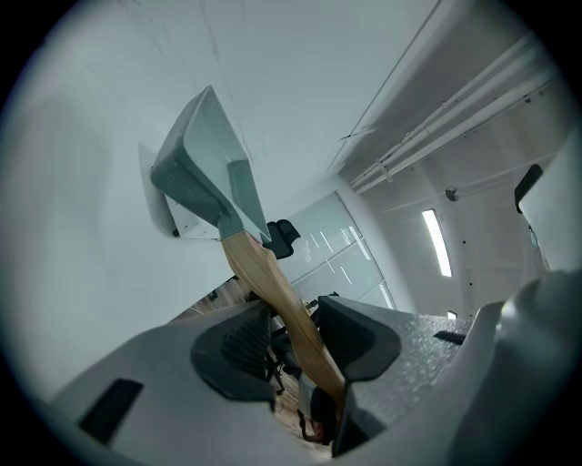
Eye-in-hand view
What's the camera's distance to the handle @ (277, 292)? ~0.09 metres
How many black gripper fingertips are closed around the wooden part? There are two black fingertips around it.
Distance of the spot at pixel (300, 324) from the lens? ~0.08 metres
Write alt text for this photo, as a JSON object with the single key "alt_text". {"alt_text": "Wrist-camera view of a gripper with black fingertips grasping a wooden handle attached to a grey-green head, in front of a white surface."}
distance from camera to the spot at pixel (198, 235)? ~0.31 metres
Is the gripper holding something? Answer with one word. Yes
